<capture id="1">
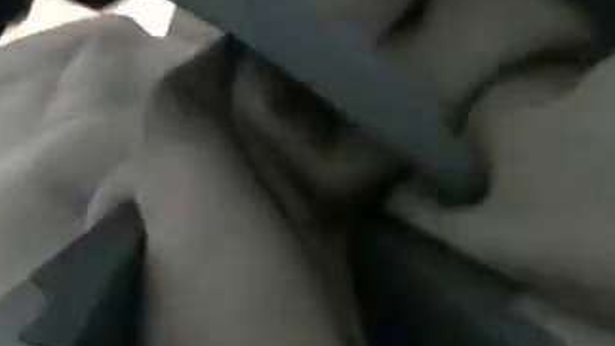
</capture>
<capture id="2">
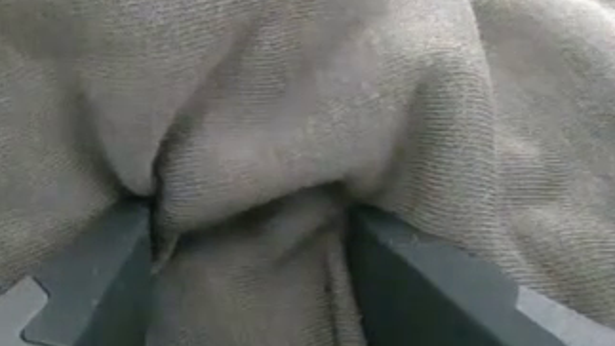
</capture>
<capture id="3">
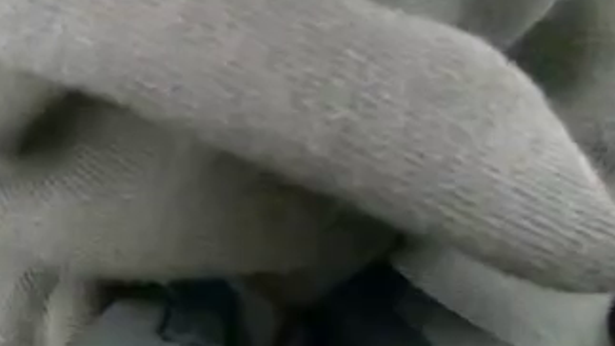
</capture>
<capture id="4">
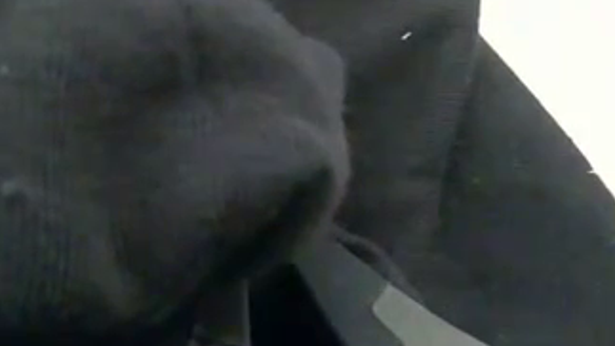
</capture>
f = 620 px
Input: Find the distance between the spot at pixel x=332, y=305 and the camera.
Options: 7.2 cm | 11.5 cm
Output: 7.2 cm
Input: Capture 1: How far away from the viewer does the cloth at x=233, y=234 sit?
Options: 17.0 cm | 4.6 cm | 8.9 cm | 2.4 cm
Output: 8.9 cm
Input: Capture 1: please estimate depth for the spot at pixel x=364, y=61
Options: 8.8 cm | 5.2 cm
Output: 8.8 cm
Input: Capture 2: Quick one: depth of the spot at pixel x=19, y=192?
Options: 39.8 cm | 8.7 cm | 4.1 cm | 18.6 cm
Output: 8.7 cm
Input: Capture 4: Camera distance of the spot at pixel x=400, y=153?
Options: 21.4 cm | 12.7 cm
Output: 12.7 cm
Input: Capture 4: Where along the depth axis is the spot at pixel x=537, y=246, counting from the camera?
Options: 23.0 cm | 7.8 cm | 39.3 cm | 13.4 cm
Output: 13.4 cm
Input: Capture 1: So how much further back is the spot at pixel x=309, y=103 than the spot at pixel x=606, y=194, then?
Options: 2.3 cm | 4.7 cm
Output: 2.3 cm
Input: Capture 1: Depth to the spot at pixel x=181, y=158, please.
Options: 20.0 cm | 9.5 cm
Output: 9.5 cm
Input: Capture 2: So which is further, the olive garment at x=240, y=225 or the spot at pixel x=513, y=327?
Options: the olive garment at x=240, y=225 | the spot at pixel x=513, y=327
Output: the olive garment at x=240, y=225
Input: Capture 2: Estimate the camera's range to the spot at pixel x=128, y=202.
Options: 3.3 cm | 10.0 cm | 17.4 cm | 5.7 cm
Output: 10.0 cm
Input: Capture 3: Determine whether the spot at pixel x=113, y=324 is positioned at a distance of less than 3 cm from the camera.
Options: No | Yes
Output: No
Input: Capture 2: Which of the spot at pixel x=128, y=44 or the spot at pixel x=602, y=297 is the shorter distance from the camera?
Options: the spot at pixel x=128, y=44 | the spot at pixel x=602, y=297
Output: the spot at pixel x=128, y=44
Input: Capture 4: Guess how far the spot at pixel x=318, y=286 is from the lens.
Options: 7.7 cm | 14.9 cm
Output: 7.7 cm
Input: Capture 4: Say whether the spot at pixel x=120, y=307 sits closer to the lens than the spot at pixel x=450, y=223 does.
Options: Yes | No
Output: Yes
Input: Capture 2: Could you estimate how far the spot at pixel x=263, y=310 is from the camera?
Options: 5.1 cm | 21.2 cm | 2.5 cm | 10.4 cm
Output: 10.4 cm
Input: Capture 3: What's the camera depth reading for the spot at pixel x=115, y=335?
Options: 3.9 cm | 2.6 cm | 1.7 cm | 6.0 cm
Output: 6.0 cm
